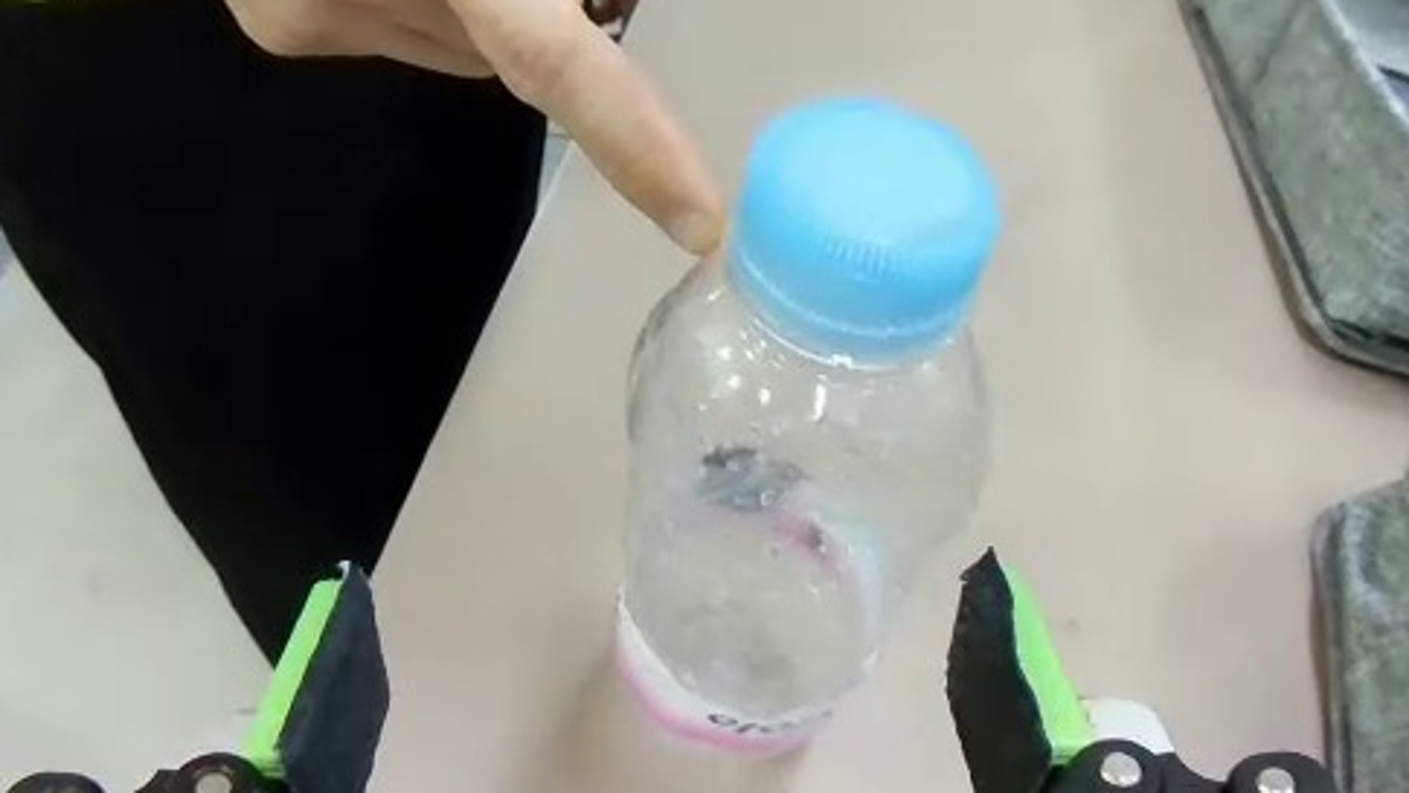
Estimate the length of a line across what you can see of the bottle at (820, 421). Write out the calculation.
True size ≈ 5.3 cm
Opposite edges: (629, 411), (989, 430)
Apparent size = √((989 − 629)² + (430 − 411)²) = 361 px
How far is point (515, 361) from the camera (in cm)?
31.5
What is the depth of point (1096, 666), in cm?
25.2
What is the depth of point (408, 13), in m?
0.21
